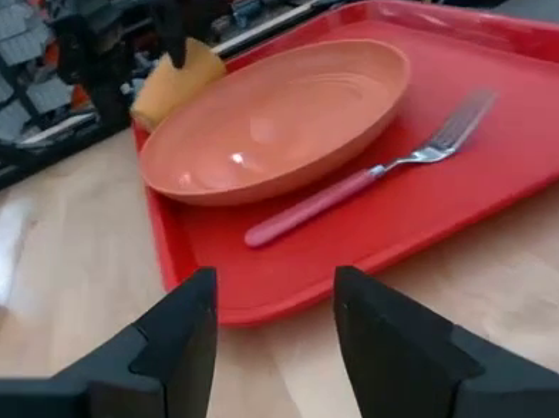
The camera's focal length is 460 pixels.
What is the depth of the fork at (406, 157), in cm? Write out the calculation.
Actual size ≈ 19.2 cm
Edge pixels: (263, 245), (491, 106)
Size in the image = √((491 - 263)² + (245 - 106)²) = 267 px
Distance from the camera = focal length · actual size / size in the image = 460 · 19.2 / 267 = 33.1 cm
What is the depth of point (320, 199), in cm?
31.5
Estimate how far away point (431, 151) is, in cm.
31.5
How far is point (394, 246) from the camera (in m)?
0.241
